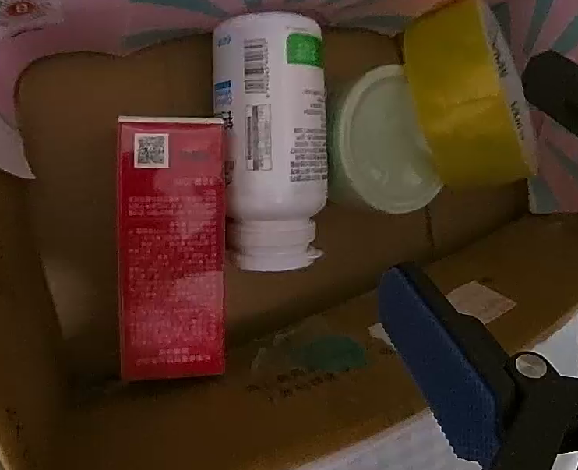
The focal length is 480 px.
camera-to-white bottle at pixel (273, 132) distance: 0.176m.
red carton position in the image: (172, 249)
